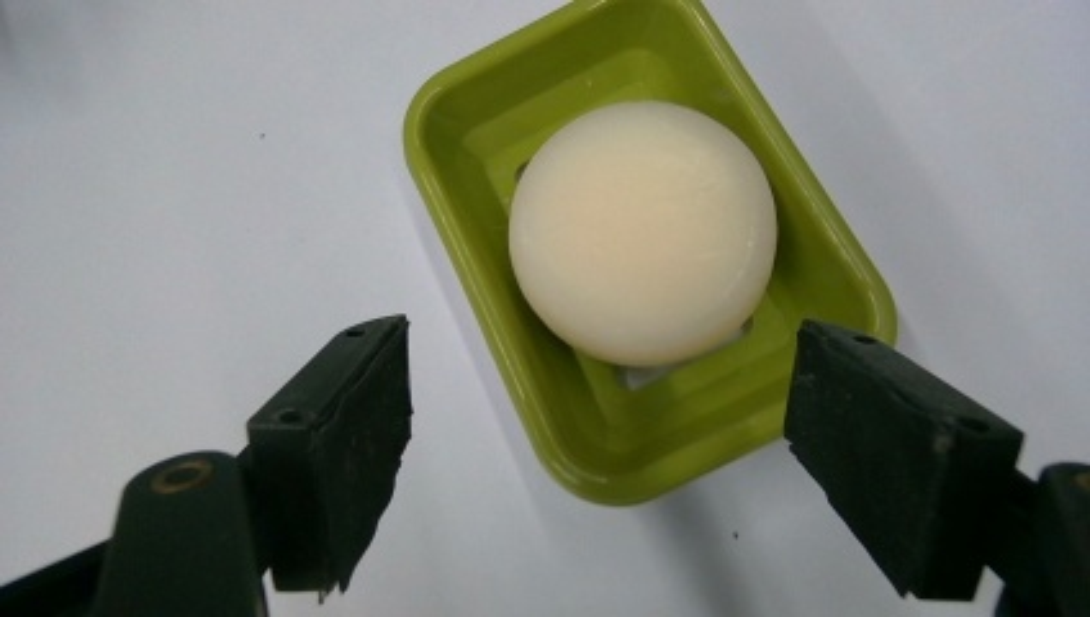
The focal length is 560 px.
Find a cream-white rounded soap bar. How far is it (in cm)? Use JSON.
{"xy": [646, 209], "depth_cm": 12.9}
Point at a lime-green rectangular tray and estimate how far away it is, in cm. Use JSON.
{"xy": [625, 440], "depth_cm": 14.9}
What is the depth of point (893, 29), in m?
0.174
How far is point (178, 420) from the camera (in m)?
0.189
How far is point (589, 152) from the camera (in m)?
0.135
